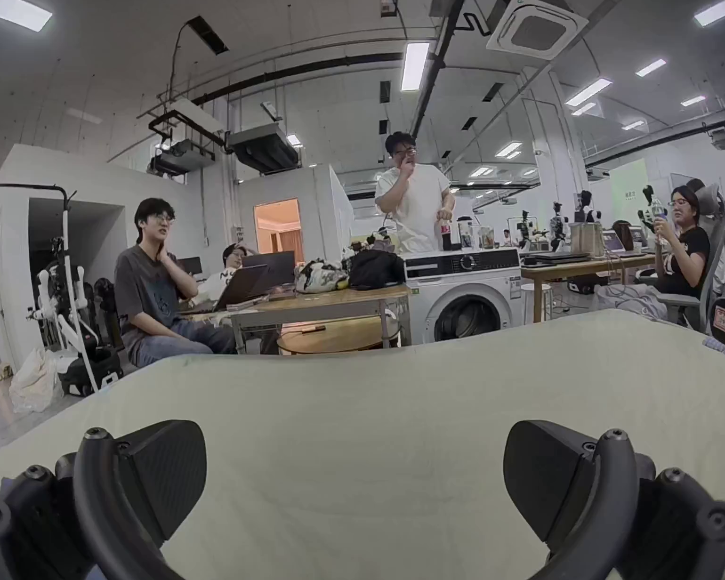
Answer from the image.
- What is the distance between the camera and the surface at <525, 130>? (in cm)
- 577.5 centimetres
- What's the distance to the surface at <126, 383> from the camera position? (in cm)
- 61.5 centimetres
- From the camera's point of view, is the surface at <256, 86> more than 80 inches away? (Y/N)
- Y
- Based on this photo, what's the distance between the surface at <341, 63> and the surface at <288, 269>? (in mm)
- 3417 millimetres
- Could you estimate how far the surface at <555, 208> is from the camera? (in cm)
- 417.4 centimetres
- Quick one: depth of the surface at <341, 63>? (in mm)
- 2877 millimetres
